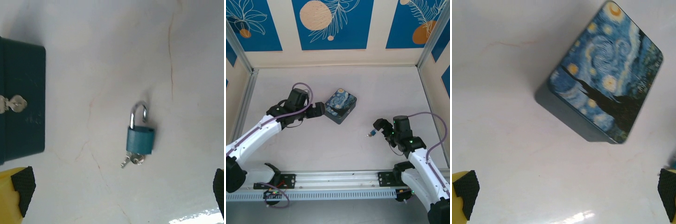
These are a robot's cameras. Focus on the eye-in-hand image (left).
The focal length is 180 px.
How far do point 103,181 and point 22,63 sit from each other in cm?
18.8

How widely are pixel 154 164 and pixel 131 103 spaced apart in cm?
6.4

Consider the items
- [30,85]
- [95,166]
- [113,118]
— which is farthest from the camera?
[30,85]

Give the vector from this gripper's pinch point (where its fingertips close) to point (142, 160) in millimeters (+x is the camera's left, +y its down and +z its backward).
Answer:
(-24, 14, -86)

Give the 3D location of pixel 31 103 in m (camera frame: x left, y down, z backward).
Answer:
(0.116, -0.012, -0.269)

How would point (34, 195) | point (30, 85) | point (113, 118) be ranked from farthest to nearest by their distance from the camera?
point (34, 195) > point (30, 85) > point (113, 118)

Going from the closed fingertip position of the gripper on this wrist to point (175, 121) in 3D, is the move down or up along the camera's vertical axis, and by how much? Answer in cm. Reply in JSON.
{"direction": "up", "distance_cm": 2.6}

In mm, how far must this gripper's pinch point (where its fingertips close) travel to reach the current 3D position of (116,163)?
113

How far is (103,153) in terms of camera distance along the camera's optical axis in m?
0.216

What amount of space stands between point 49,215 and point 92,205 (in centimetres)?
11.5

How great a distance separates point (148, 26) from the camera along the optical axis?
167 millimetres

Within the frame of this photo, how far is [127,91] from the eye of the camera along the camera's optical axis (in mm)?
187

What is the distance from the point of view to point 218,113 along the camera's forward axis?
135 millimetres

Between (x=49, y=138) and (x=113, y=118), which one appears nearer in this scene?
(x=113, y=118)

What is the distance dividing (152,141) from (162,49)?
83 mm

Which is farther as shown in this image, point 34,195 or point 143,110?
point 34,195

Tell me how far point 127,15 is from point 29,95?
17.3cm

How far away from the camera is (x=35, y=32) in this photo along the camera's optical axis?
0.292 metres

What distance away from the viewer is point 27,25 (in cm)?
30.6

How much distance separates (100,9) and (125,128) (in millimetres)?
134

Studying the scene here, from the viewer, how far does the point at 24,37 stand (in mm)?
313

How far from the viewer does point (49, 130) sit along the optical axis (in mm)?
286

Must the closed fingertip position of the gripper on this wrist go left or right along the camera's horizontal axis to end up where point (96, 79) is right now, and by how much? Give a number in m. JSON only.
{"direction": "left", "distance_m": 0.025}

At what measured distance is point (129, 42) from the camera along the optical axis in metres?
0.181

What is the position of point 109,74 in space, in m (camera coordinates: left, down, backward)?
(0.003, -0.041, -0.201)

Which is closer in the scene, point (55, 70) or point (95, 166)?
point (95, 166)

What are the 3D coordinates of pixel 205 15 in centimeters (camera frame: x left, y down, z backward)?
(-7.2, -7.4, -13.6)
